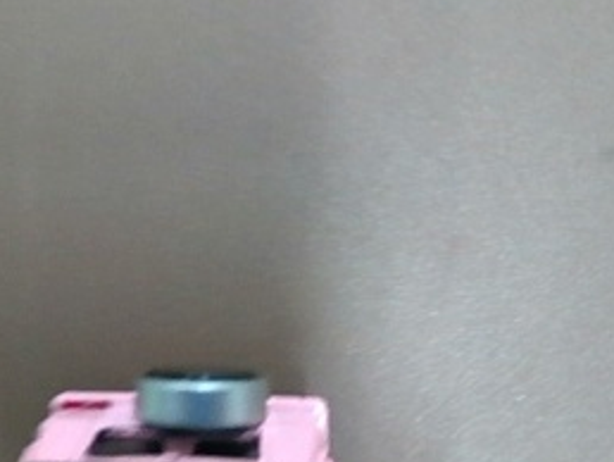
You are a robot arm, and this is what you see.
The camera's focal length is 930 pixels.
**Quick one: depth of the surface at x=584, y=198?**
7 inches

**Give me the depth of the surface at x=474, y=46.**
7 inches

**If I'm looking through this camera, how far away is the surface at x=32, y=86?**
7 inches

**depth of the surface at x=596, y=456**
7 inches

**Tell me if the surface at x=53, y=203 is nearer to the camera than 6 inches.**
Nope

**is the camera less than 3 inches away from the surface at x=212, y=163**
Nope

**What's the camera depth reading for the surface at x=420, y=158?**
7 inches

